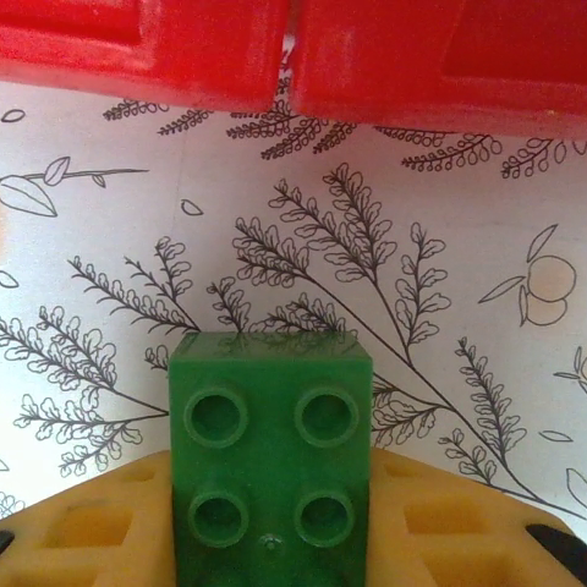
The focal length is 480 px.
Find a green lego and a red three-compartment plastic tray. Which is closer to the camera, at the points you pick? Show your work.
Green lego: at (270, 409), depth: about 7.4 cm
Red three-compartment plastic tray: at (558, 67), depth: about 5.1 cm
Compare the depths: 5.1 < 7.4
Answer: red three-compartment plastic tray
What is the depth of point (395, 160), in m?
0.087
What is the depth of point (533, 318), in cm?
9.1
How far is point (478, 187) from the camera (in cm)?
8.7
